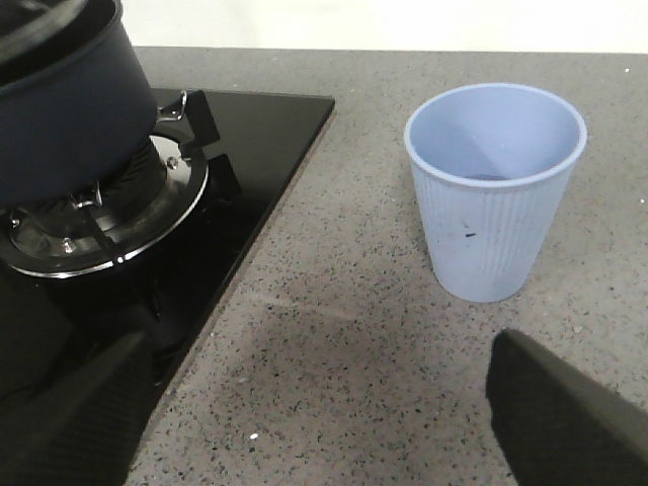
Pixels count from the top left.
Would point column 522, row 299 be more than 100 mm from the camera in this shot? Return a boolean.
true

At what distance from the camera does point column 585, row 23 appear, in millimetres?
456

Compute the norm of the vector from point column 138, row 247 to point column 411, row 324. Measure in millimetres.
208

